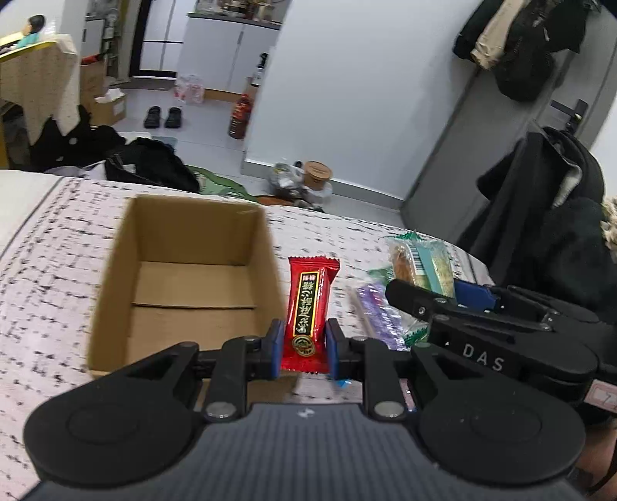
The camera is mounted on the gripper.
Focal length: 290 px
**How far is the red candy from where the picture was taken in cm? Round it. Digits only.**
15

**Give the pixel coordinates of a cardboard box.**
(185, 284)

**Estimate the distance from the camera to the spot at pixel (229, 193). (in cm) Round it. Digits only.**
124

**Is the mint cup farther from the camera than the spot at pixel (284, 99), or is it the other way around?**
no mint cup visible

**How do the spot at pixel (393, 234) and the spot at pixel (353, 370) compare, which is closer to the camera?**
spot at pixel (353, 370)

